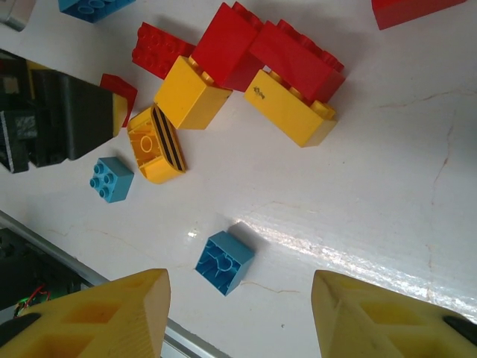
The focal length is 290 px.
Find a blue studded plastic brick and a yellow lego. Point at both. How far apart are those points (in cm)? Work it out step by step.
Blue studded plastic brick: pixel (226, 259), depth ~ 22.3 cm
Yellow lego: pixel (189, 98), depth ~ 19.4 cm
Gap across the image ~ 11.6 cm
Depth gap = 22.3 - 19.4 = 2.9 cm
Straight-line distance = sqrt(gap across the image**2 + depth gap**2) = sqrt(11.6**2 + 2.9**2) = 12.0 cm
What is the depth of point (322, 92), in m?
0.159
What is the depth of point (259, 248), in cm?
21.8
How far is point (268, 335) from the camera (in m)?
0.224
